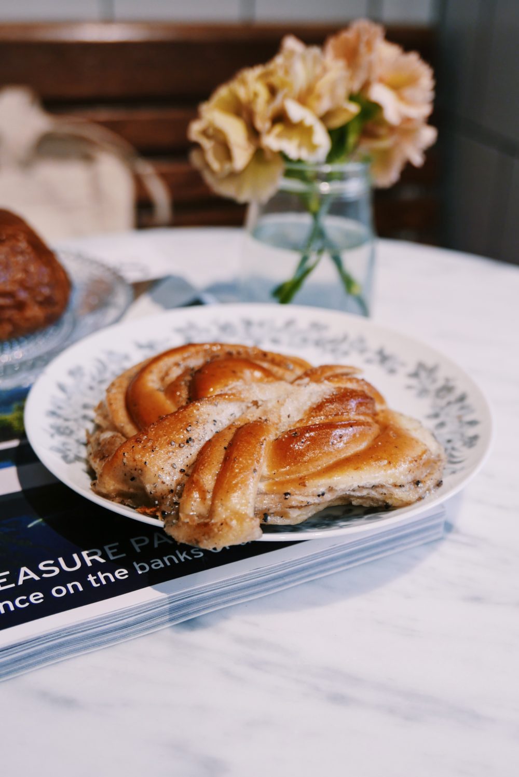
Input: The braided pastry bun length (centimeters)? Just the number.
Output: 14.1
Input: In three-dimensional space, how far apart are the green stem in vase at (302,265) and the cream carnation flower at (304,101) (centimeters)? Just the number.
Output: 9.0
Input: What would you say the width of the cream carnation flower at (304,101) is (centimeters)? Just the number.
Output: 5.7
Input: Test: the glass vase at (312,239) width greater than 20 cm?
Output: No
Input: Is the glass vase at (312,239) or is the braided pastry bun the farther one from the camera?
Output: glass vase
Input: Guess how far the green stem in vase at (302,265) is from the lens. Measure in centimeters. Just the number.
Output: 58.1
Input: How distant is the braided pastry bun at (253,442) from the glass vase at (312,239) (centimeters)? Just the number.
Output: 20.3
